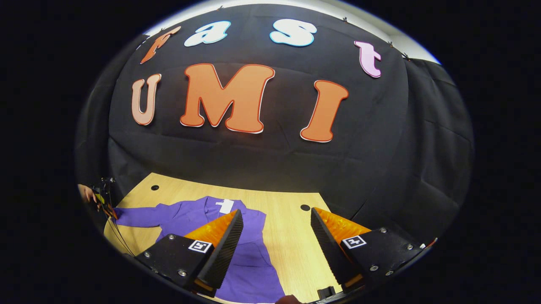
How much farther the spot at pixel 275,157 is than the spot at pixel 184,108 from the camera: 17.3 cm.
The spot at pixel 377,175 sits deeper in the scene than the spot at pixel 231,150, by 14.3 cm.
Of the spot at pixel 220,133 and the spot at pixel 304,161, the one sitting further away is the spot at pixel 304,161.
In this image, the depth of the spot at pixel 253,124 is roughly 51.0 cm.
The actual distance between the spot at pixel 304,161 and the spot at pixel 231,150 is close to 34.5 cm.
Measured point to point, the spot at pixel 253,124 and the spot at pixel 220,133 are 14.4 cm apart.
